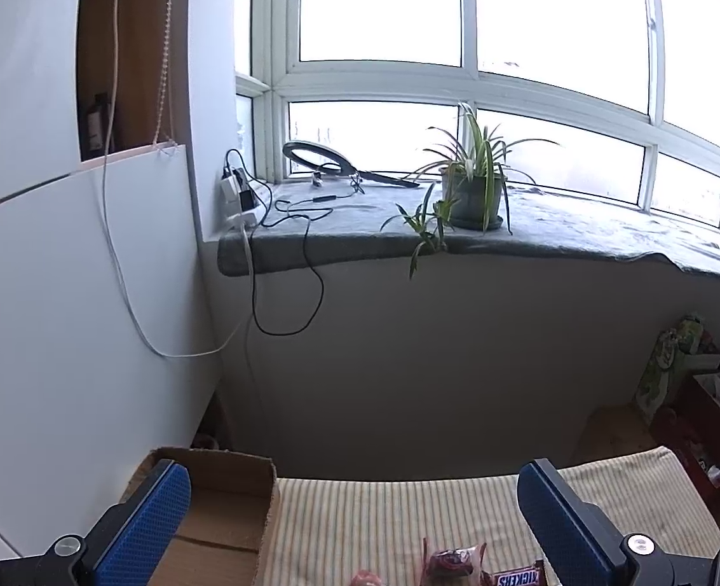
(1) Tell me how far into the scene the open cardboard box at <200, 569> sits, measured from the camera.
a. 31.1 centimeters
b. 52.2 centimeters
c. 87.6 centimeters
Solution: a
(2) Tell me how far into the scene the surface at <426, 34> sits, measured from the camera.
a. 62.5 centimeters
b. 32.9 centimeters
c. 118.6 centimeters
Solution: c
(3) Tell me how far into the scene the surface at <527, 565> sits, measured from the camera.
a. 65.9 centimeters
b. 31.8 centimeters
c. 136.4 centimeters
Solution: b
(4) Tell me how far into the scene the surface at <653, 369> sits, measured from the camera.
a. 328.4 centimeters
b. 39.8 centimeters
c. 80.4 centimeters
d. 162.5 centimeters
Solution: c
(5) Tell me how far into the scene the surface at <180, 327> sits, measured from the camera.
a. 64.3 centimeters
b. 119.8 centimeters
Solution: a
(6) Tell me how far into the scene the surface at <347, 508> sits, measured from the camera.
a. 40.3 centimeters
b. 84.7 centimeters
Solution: a
